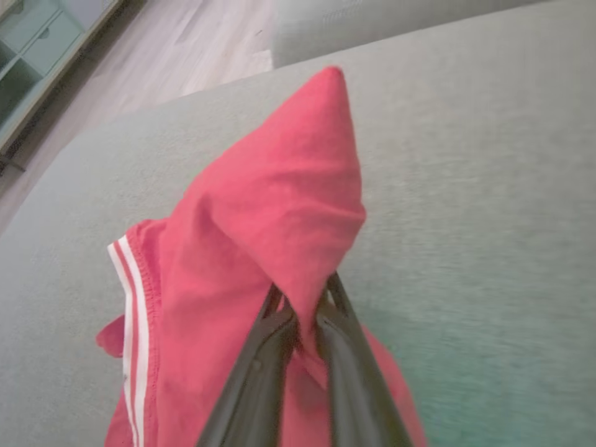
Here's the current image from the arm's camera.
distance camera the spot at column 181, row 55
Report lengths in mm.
roughly 1529 mm
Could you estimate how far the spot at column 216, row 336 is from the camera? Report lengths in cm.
roughly 11.3 cm
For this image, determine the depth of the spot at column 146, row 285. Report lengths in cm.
roughly 18.7 cm
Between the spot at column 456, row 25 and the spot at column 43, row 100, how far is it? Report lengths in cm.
roughly 232.6 cm
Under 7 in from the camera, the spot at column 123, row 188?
no
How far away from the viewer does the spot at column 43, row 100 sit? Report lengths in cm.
roughly 182.5 cm
